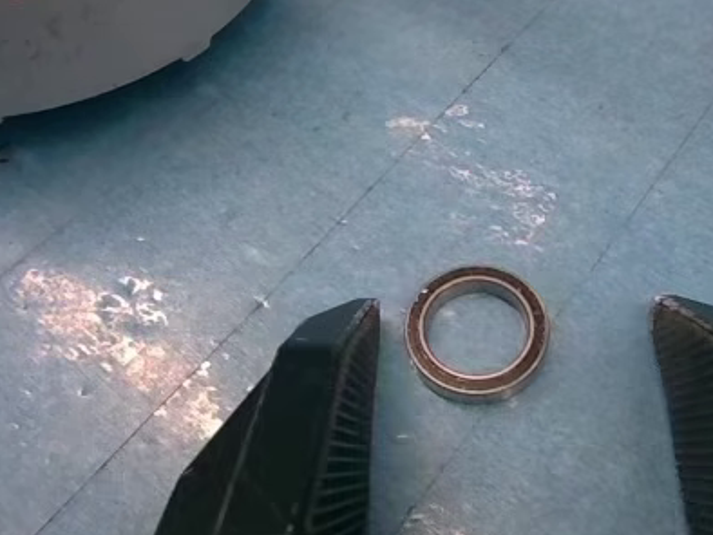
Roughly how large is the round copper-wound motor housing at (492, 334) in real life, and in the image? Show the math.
Physical size ≈ 2.1 cm
Endpoints: (406, 334), (549, 334)
Size in pixels = 549 - 406 = 143 px
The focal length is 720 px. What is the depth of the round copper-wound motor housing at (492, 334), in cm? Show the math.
Depth = focal length * physical size / size in pixels = 720 * 2.1 / 143 = 10.6 cm
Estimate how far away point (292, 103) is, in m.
0.135
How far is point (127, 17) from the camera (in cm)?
11.4
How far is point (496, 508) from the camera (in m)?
0.094
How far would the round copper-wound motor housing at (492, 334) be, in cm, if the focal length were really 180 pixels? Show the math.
Depth = focal length * physical size / size in pixels = 180 * 2.1 / 143 = 2.6 cm
